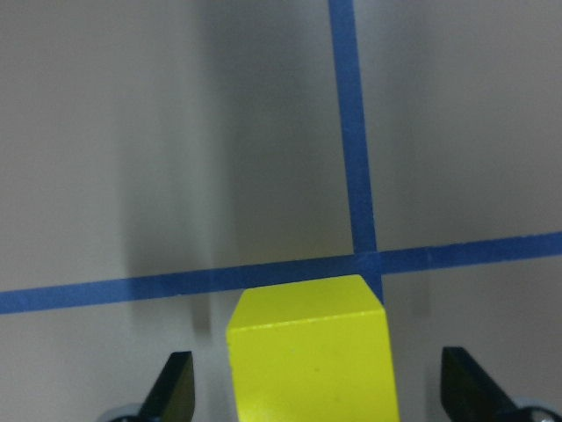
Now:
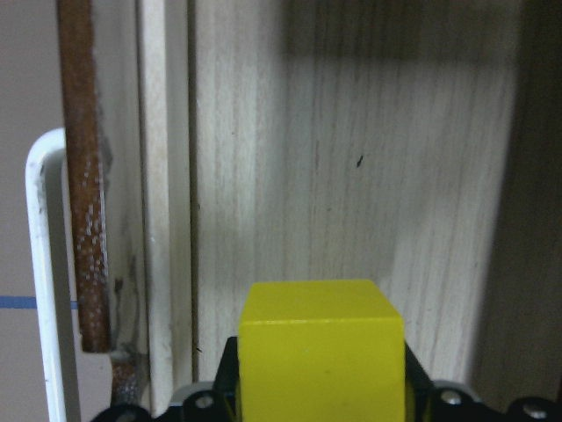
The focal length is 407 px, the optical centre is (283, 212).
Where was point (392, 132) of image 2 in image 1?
out of view
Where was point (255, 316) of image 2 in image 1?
moved
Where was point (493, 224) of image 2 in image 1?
out of view
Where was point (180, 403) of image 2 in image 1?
on the gripper
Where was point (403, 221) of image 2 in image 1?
out of view
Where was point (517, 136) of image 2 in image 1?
out of view
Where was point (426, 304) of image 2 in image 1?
out of view
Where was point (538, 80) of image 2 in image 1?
out of view
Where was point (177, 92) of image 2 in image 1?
out of view
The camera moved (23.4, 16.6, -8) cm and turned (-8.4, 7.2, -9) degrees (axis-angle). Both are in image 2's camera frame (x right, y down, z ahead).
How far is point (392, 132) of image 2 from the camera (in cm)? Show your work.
In image 1: out of view, so can't triangulate
Depth ~ 18.0 cm
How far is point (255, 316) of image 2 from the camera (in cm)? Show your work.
In image 1: it moved, so can't triangulate
Depth ~ 12.7 cm
